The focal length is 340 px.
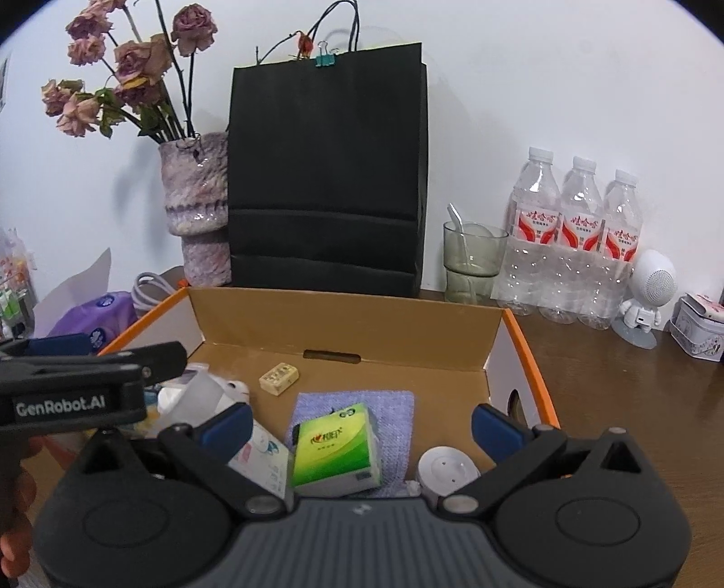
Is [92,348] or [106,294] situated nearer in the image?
[92,348]

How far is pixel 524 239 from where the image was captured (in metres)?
0.38

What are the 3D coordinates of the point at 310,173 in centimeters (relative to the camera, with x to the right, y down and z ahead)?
(-6.3, -18.0, 36.5)

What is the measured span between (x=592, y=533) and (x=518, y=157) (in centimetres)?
46.4

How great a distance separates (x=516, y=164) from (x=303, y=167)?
0.28 m

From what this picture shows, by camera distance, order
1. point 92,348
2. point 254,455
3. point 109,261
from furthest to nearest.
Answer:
point 109,261 > point 92,348 > point 254,455

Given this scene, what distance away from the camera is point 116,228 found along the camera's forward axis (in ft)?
2.16

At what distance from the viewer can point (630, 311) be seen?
38.0 cm

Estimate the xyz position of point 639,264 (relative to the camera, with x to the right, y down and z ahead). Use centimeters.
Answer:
(38.5, -8.6, 34.7)

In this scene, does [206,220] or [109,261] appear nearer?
[109,261]

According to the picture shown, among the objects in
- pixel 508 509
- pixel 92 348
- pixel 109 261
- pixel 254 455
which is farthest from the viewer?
pixel 109 261

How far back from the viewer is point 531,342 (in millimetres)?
375

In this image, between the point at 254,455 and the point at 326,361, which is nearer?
the point at 254,455

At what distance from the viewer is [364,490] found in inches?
6.85

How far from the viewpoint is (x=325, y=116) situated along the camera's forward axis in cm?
33.0

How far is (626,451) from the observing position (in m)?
0.07

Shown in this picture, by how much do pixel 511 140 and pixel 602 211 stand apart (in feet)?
0.51

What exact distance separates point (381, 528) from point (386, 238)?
13.70 inches

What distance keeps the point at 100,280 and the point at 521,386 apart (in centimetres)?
43.5

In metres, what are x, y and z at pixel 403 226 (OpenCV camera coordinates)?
(0.043, -0.109, 0.357)

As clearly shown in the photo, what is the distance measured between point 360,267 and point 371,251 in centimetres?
2.5

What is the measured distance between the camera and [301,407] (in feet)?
0.89

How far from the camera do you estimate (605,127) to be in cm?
31.0
